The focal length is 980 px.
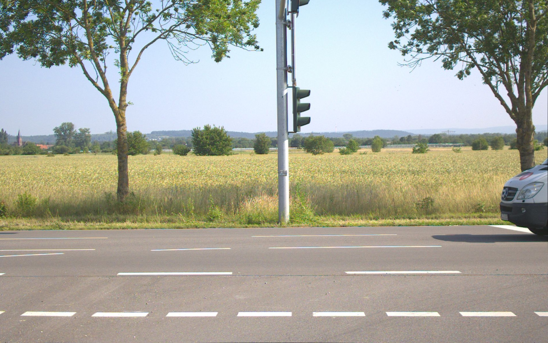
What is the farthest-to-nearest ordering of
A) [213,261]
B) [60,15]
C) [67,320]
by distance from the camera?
[60,15] → [213,261] → [67,320]

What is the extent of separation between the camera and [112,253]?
640 inches

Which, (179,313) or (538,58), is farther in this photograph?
(538,58)

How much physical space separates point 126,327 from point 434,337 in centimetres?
273

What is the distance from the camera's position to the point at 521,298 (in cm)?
1050

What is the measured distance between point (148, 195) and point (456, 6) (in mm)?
13064

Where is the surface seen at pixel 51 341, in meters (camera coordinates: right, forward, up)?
(-1.82, 8.10, -1.42)

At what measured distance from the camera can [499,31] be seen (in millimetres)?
37389

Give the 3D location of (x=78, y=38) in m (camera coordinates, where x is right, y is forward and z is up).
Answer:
(-6.43, 32.54, 4.28)

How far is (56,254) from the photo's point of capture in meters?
16.0

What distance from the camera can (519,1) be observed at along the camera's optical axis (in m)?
30.9

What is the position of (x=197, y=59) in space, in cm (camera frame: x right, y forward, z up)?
(-248, 3238, 357)

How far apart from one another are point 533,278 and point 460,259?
251 centimetres

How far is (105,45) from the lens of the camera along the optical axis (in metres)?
36.1

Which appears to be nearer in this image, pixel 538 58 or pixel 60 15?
pixel 538 58

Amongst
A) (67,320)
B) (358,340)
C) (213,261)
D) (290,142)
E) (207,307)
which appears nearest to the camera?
(358,340)

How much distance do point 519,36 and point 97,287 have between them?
937 inches

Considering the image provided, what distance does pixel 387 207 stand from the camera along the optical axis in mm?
33452

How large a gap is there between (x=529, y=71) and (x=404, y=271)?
21875mm

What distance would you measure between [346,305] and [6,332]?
11.2 ft

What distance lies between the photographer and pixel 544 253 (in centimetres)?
1580

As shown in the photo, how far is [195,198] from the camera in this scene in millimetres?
35208

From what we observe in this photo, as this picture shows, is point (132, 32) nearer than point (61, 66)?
Yes
